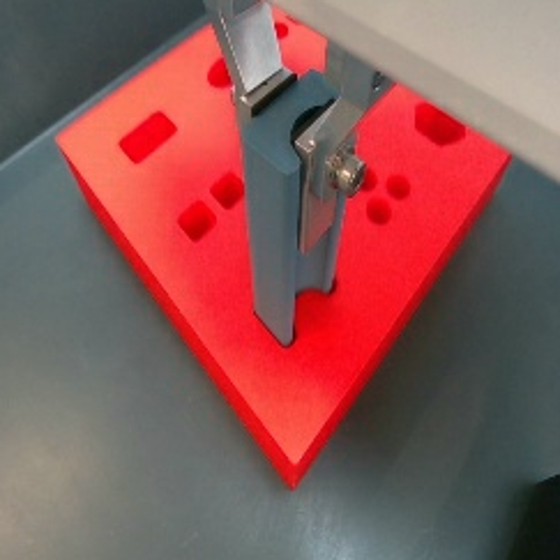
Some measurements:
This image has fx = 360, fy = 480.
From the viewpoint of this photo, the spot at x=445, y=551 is 18 cm away.
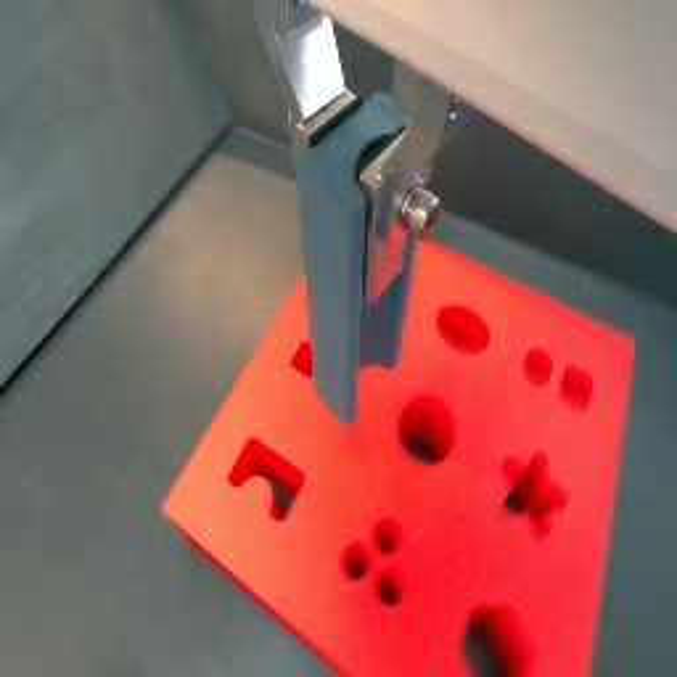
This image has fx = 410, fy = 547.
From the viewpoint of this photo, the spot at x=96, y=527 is 29 cm away.
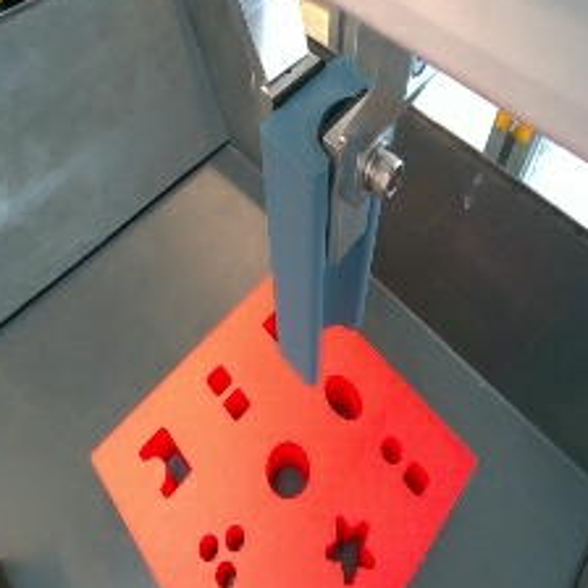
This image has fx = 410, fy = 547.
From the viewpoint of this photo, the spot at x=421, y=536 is 31 cm away.
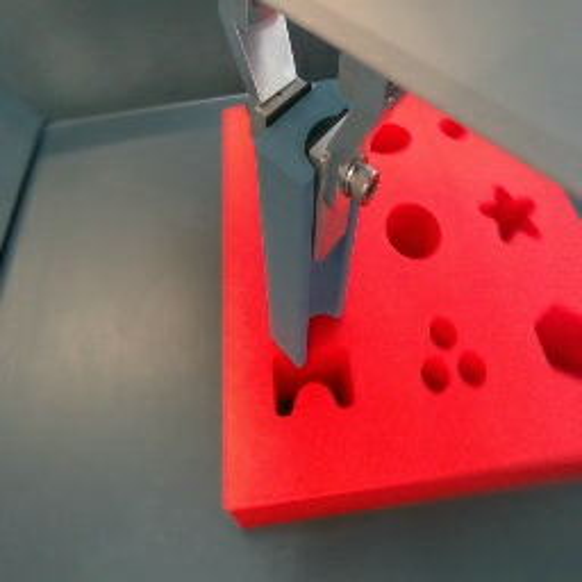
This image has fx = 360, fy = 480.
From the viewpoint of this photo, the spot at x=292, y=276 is 15 cm away.
